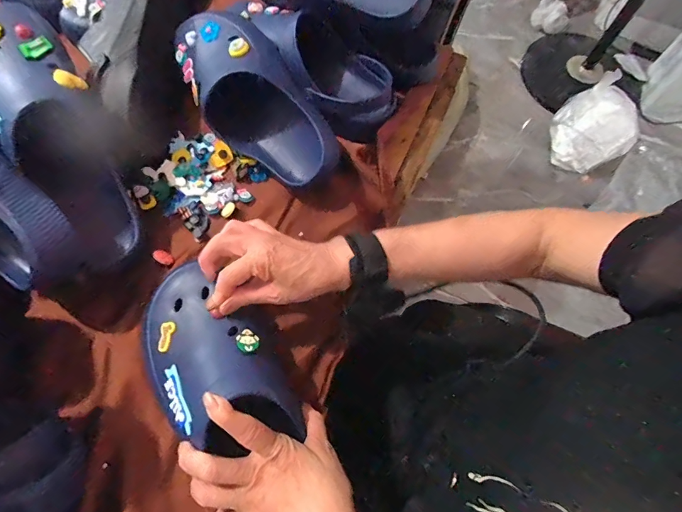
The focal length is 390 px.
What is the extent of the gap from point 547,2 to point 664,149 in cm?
65.1

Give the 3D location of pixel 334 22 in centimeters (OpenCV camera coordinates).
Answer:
(-0.9, -30.6, 51.1)

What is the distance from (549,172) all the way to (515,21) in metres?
0.606

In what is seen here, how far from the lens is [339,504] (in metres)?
0.297

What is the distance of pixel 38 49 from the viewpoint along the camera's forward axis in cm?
39.9

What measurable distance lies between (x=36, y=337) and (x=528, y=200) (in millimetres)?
1217

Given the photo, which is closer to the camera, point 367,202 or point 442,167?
point 367,202

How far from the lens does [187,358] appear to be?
370mm

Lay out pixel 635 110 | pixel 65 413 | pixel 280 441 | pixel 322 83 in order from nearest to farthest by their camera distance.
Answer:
pixel 280 441, pixel 65 413, pixel 322 83, pixel 635 110

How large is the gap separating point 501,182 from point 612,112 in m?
0.367

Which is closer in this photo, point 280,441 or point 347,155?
point 280,441

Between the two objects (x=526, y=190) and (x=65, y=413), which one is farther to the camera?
(x=526, y=190)

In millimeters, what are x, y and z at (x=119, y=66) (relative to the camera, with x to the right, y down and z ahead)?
(-260, -221, 457)

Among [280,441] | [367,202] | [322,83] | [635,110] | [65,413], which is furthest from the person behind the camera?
[635,110]

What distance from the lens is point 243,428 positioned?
309 mm

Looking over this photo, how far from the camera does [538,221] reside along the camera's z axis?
0.349 m

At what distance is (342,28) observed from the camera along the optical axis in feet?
1.688

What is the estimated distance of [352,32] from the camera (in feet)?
1.687

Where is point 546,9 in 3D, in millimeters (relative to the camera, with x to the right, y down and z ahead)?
(729, -877, 1386)

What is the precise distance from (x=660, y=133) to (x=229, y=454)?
1563 millimetres

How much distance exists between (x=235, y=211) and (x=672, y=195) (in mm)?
1373

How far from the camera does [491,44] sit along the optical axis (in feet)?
4.468

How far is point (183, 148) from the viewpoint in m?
0.519
